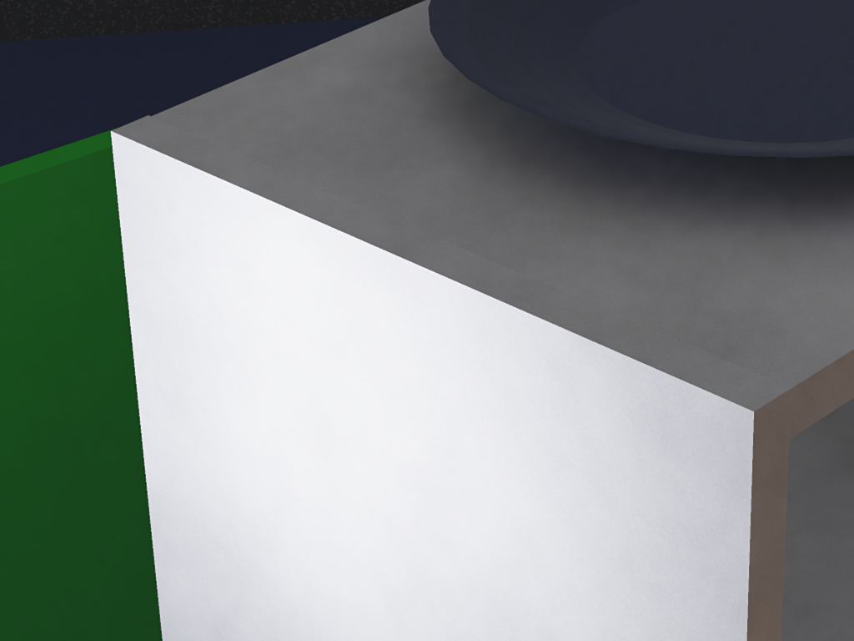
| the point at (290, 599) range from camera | 90 centimetres |
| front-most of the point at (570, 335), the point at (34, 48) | the point at (570, 335) |
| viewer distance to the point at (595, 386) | 75 centimetres |
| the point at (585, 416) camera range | 76 centimetres |
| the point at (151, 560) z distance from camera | 171 centimetres |
